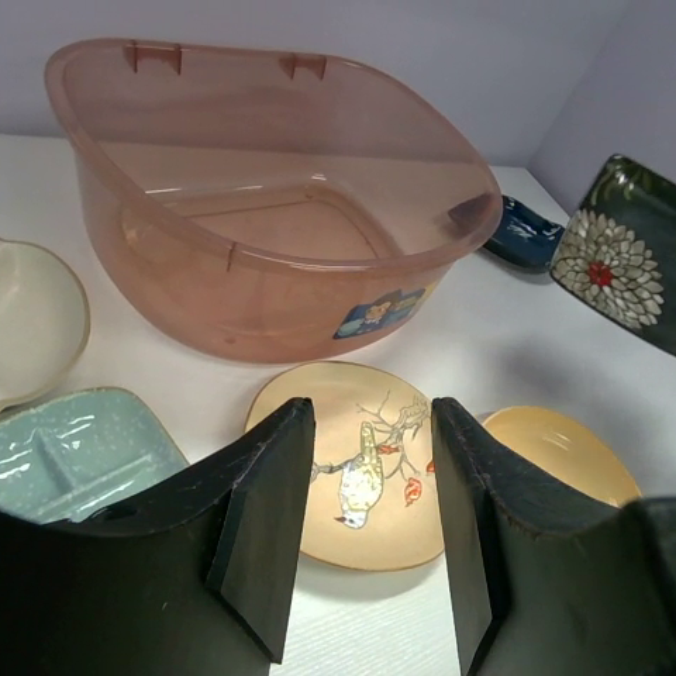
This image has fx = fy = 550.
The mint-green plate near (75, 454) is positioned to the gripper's left.
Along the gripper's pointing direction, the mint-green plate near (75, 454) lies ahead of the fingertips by 10.3 cm.
